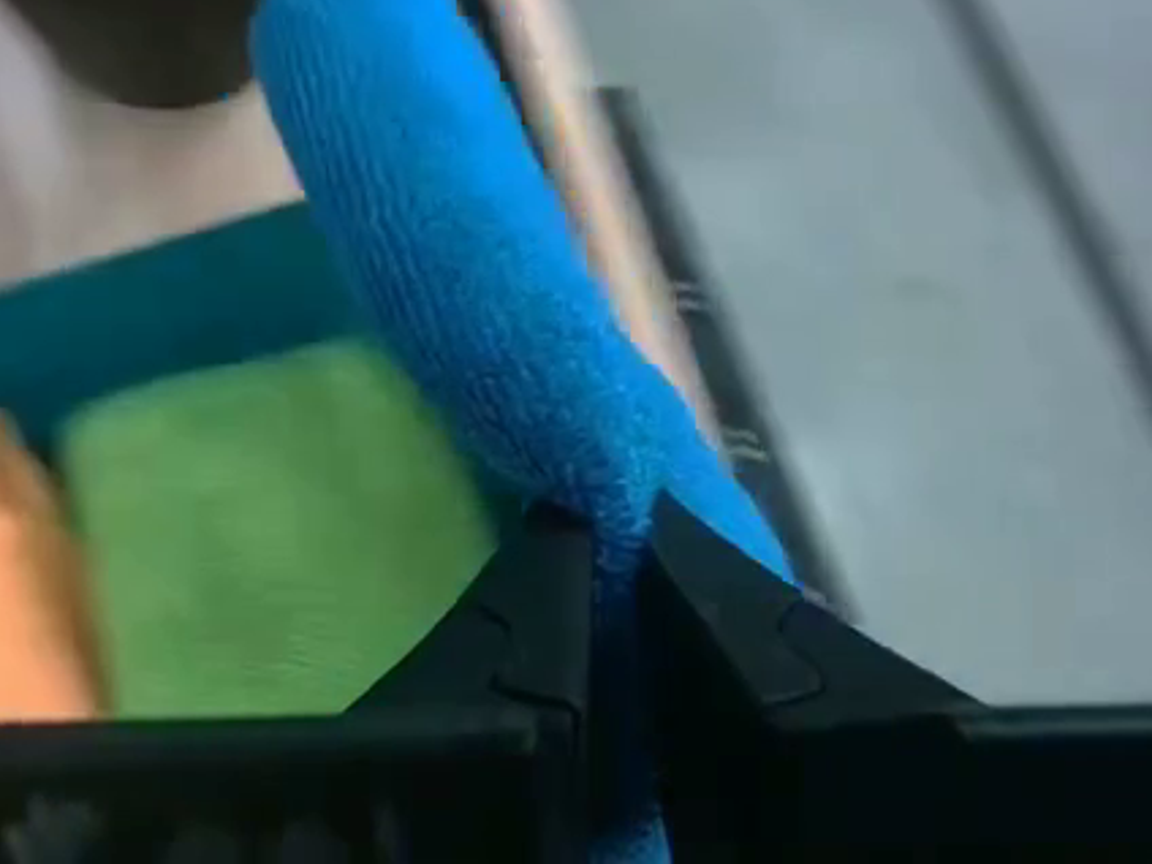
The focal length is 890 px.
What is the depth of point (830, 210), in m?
1.27
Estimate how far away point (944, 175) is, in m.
1.32
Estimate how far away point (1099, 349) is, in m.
1.27
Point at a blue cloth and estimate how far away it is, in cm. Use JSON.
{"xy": [425, 183], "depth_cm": 10.8}
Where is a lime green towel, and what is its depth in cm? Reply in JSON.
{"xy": [286, 528], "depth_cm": 18.7}
